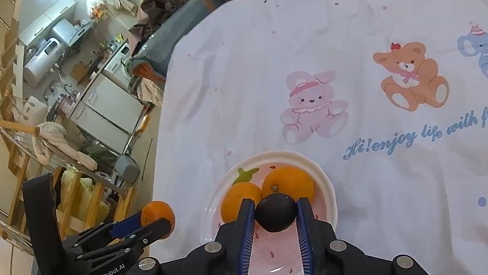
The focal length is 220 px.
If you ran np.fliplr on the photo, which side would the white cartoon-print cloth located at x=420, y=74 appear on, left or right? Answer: Left
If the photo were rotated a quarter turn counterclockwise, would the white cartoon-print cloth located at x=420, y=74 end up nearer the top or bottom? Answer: Top
